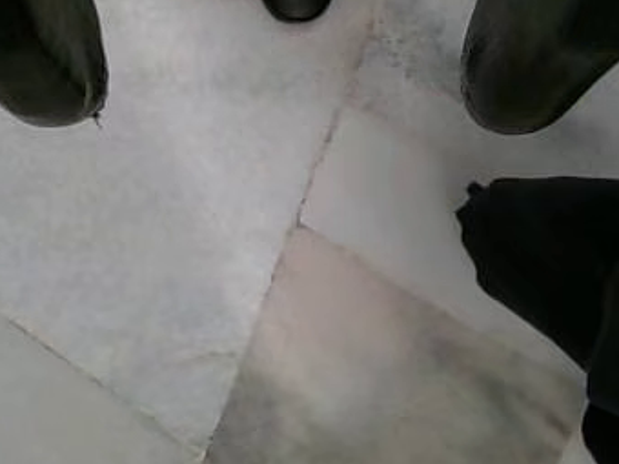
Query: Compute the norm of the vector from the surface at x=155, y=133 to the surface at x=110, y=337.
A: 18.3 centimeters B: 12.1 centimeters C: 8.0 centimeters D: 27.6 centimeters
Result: A: 18.3 centimeters
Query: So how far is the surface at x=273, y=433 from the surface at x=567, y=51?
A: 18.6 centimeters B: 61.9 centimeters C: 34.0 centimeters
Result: B: 61.9 centimeters
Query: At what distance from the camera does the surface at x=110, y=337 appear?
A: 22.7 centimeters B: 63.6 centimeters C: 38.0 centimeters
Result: B: 63.6 centimeters
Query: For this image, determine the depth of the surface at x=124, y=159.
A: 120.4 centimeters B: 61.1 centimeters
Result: B: 61.1 centimeters
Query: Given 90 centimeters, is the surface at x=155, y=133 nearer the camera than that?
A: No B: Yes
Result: B: Yes
